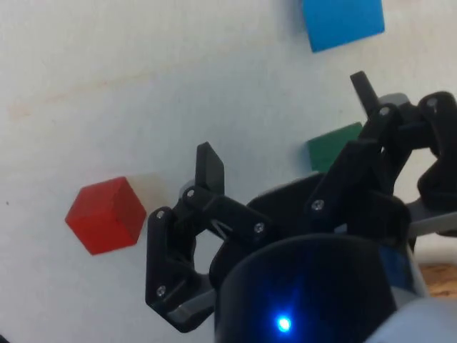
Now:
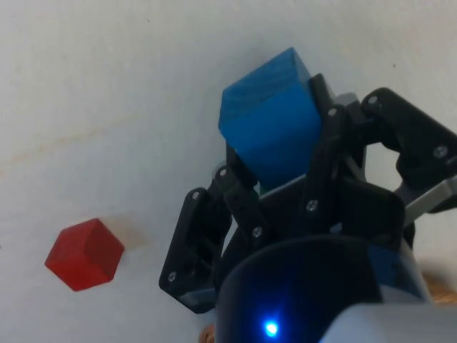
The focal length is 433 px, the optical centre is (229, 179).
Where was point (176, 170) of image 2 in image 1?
[220, 129]
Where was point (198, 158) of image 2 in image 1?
[247, 117]
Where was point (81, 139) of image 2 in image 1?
[124, 84]
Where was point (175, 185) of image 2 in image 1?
[215, 146]
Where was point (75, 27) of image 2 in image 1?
out of view
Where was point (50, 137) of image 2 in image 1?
[90, 78]
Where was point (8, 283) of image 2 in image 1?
[7, 246]
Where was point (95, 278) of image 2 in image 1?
[117, 240]
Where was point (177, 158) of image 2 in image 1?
[224, 115]
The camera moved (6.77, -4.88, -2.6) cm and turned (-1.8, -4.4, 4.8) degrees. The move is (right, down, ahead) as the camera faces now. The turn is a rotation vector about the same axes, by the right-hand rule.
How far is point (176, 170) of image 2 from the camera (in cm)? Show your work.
Same point in image 1: (220, 129)
Lens distortion: small
Corrected for the turn = (220, 129) rotated by (1.8, 4.4, -4.8) degrees = (249, 115)
Shift in x = 249 − 176 = 73 px
Pixels from centre = 249 − 229 = 20 px
Depth = (focal length × move right − pixels from centre × move ahead) ÷ shift = (433 × 6.77 − 20 × (-2.6)) ÷ 73 = (2931.41 − (-52)) ÷ 73 = 2983.41 ÷ 73 = 40.9 cm
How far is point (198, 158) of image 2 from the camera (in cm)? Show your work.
Same point in image 1: (247, 117)
Lens distortion: small
Corrected for the turn = (247, 117) rotated by (1.8, 4.4, -4.8) degrees = (275, 100)
Shift in x = 275 − 198 = 77 px
Pixels from centre = 275 − 229 = 46 px
Depth = (focal length × move right − pixels from centre × move ahead) ÷ shift = (433 × 6.77 − 46 × (-2.6)) ÷ 77 = (2931.41 − (-119.6)) ÷ 77 = 3051.01 ÷ 77 = 39.6 cm
